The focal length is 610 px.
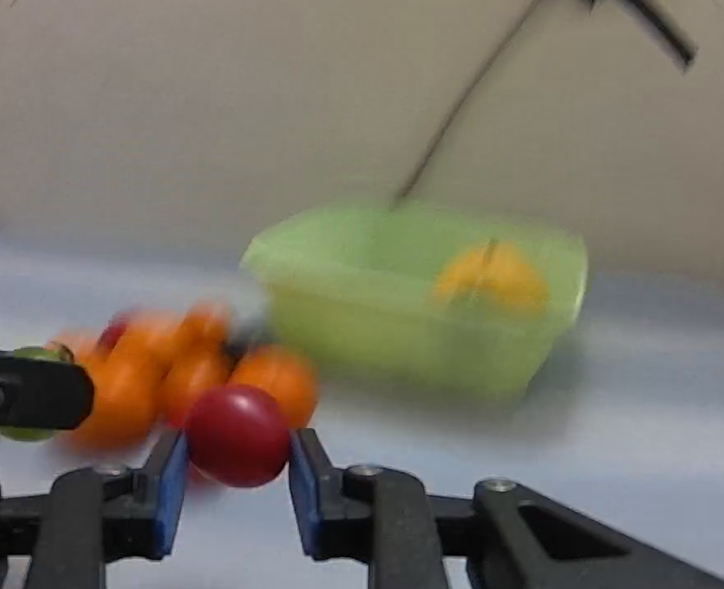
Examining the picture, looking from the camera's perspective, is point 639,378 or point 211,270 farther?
point 211,270

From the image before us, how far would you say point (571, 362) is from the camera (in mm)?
343

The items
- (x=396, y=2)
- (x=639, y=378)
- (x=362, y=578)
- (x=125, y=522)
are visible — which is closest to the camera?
(x=125, y=522)

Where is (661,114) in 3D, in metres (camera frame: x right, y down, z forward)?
(0.250, -0.143, 0.442)

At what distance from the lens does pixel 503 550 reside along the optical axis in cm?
7.7

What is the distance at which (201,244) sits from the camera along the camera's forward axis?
0.502 meters

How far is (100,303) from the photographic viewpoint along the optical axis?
36.6 centimetres

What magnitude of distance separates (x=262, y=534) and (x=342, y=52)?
14.13 inches

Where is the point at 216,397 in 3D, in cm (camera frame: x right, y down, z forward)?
(-3.3, 2.4, 13.7)

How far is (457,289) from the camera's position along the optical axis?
30.2 cm

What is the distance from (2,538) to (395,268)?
1.250 ft

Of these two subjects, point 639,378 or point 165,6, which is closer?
point 639,378

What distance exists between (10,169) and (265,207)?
0.803ft

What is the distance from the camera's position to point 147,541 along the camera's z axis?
8.7 centimetres

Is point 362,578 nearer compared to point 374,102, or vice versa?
point 362,578

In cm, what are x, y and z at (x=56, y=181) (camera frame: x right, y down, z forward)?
(-27.0, -10.4, 49.1)

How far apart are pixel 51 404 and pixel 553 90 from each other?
1.408ft

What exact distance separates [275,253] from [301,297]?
0.079 meters

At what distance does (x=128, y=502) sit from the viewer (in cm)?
9.0

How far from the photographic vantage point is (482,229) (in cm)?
41.9

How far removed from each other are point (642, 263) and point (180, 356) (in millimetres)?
400

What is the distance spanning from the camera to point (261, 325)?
0.358 metres

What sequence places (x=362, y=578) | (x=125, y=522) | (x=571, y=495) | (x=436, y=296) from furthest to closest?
(x=436, y=296)
(x=571, y=495)
(x=362, y=578)
(x=125, y=522)
